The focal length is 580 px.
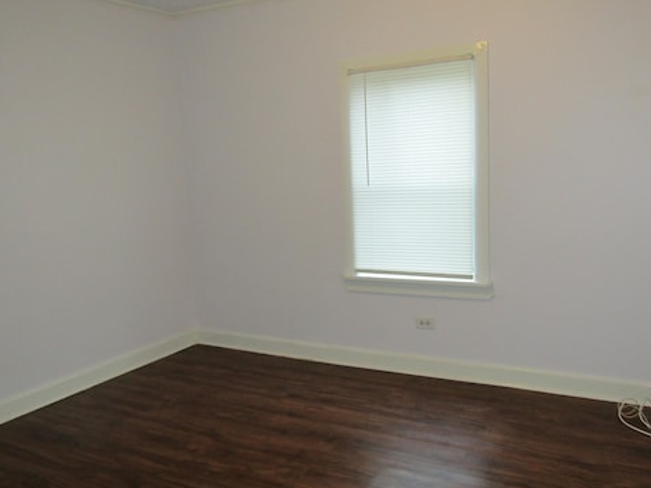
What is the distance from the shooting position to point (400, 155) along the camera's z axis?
3975 millimetres

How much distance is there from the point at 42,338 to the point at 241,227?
1.66 metres

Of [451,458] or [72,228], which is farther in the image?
[72,228]

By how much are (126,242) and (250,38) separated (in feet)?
5.92

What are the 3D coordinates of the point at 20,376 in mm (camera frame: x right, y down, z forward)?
(-1951, 850, 3735)

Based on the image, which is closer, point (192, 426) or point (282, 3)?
point (192, 426)

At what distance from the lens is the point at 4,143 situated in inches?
143

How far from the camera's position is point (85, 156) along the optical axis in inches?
163

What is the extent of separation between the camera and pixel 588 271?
137 inches

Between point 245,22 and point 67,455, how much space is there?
10.5 feet

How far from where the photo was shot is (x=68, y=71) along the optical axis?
13.1 ft

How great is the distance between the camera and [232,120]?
15.2ft

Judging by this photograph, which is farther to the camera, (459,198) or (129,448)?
(459,198)

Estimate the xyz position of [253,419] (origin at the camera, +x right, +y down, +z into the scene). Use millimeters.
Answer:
(-437, 1071, 3520)

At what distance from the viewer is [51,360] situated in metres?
3.93

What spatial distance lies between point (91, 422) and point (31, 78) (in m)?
2.20

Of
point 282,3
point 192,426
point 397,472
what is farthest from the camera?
point 282,3

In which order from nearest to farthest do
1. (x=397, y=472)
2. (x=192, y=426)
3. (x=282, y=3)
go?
(x=397, y=472) < (x=192, y=426) < (x=282, y=3)

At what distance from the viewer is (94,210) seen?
4199 millimetres

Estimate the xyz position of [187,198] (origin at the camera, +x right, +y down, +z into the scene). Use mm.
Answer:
(-1169, -383, 4976)

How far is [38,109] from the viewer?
12.5 feet

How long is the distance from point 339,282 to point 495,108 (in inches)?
65.1

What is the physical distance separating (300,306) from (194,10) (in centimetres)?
244
